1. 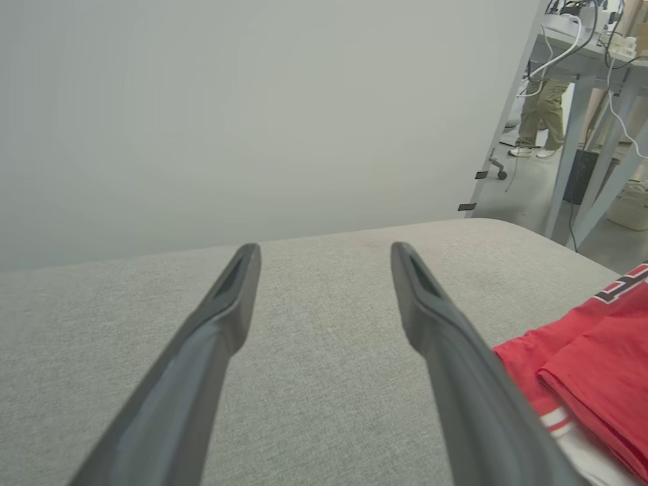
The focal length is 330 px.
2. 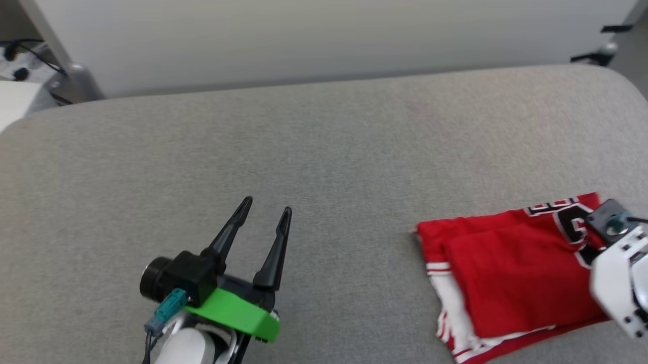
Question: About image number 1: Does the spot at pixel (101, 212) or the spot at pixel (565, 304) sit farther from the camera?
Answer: The spot at pixel (101, 212).

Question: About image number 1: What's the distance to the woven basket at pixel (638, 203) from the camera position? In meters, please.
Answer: 1.782 metres.

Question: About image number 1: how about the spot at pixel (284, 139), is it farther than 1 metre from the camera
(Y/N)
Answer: N.

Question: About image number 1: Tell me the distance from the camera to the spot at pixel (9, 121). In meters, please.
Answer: 0.432 metres.

